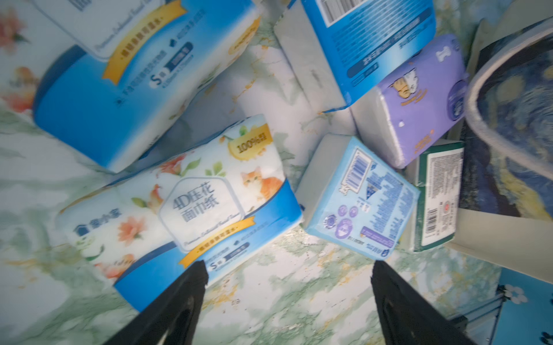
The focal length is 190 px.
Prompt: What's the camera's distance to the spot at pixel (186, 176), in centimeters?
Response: 12.2 centimeters.

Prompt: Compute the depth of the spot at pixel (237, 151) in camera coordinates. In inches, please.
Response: 5.2 inches.

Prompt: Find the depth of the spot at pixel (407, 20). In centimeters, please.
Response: 17.6 centimeters.

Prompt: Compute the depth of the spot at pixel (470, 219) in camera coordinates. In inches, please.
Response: 11.3 inches.

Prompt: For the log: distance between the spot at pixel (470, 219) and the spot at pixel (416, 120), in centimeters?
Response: 19.7 centimeters.

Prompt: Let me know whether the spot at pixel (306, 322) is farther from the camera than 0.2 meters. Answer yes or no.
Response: Yes.

